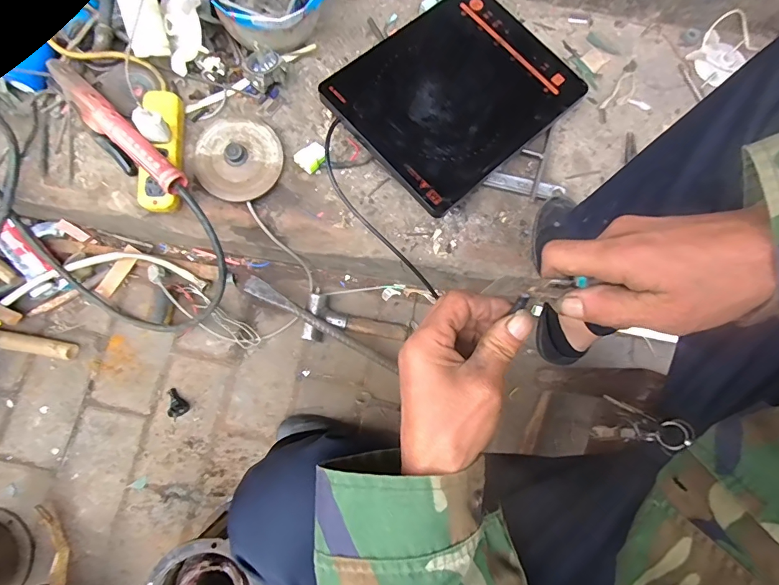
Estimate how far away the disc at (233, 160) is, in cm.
69.0
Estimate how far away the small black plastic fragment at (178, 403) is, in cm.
77.2
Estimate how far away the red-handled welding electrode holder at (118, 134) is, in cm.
66.5
